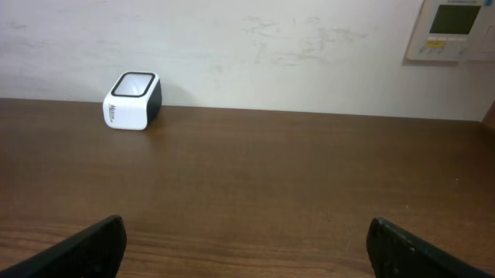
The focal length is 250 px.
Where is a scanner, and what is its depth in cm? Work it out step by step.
Pixel: (131, 100)
Endpoints: (104, 101), (161, 101)
Size in pixels = 161 - 104 = 57 px
Actual size ≈ 11.6 cm
Distance from the camera = focal length · actual size / size in pixels = 250 · 11.6 / 57 = 50.9 cm
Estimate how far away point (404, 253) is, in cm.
7.3
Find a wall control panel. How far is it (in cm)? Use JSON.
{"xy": [452, 27], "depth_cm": 52.3}
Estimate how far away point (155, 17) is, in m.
0.541
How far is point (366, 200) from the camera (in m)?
0.361
